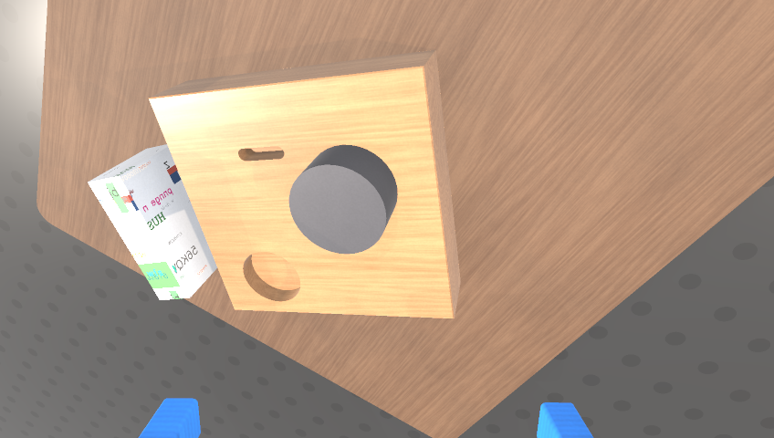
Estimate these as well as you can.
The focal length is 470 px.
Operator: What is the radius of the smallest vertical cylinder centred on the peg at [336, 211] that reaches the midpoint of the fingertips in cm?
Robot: 3.6 cm
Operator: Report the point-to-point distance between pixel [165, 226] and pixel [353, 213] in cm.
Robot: 10.1 cm
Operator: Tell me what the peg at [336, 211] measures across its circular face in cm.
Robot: 3.7 cm
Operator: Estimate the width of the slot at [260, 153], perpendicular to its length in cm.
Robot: 0.5 cm
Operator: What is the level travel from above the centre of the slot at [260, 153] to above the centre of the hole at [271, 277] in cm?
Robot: 6.3 cm
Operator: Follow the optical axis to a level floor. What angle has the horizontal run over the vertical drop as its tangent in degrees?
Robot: 34°
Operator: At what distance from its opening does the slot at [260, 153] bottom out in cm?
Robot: 1.0 cm
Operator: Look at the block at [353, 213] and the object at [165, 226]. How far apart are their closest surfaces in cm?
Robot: 1.1 cm
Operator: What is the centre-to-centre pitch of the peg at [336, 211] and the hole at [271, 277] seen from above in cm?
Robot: 6.7 cm
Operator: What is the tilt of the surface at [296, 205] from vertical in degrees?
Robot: 90°
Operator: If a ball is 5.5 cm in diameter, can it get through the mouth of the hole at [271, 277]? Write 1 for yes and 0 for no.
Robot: 0
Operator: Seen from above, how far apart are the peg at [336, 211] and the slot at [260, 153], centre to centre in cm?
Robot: 3.9 cm
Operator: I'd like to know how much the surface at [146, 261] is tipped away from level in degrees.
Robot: 0°
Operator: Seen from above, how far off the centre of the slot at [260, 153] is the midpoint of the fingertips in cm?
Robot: 7.5 cm
